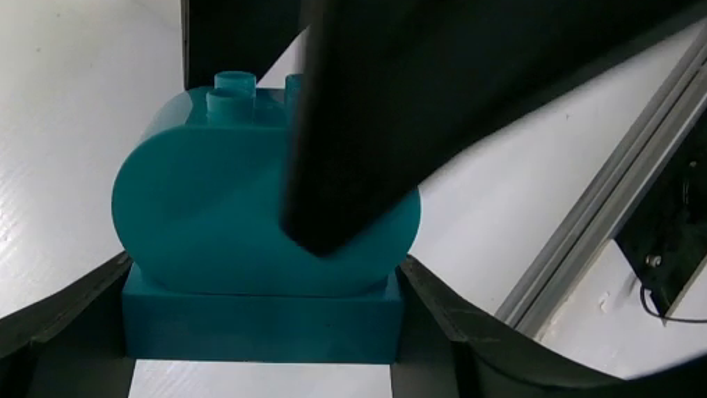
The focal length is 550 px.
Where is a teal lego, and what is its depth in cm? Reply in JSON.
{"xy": [220, 285], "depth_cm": 12.0}
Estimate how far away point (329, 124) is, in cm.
7.8
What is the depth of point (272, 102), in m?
0.119
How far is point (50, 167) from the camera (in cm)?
28.1
